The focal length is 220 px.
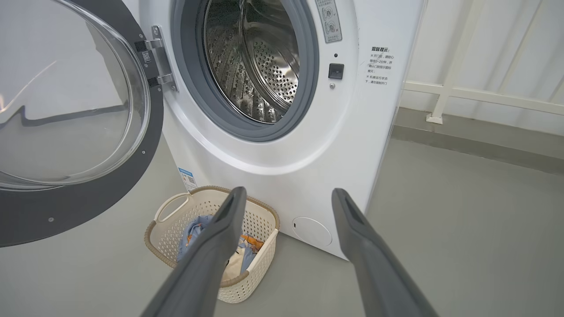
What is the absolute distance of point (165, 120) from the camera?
1.871 feet

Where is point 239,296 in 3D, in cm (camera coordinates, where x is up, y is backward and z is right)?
(-26.2, -40.9, -7.6)

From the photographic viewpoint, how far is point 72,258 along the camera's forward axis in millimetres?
562

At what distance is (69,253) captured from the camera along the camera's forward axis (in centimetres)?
57.3

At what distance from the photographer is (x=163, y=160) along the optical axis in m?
0.937

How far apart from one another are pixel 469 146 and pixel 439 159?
0.519 ft

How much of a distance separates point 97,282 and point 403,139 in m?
1.197

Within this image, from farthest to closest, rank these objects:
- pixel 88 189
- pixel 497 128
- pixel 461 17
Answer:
1. pixel 497 128
2. pixel 461 17
3. pixel 88 189

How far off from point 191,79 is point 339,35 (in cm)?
32.4

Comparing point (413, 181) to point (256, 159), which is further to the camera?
point (413, 181)

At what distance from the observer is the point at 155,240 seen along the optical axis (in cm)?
48.0

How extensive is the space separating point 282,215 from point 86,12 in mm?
539

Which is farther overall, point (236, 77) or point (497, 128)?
point (497, 128)

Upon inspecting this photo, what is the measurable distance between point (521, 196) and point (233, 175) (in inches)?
36.76

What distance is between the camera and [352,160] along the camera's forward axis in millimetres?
360

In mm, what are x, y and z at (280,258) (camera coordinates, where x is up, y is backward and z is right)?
(-252, -545, 2)

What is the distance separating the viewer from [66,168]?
0.370 meters

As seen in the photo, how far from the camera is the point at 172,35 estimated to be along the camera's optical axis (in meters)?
0.424

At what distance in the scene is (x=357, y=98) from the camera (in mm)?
305

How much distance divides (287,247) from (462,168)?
75.6cm

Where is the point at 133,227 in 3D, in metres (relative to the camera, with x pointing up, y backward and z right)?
(-0.208, -0.644, -0.437)

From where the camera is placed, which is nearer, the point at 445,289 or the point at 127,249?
the point at 445,289

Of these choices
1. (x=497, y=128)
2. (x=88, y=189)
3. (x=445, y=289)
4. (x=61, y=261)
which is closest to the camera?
(x=88, y=189)
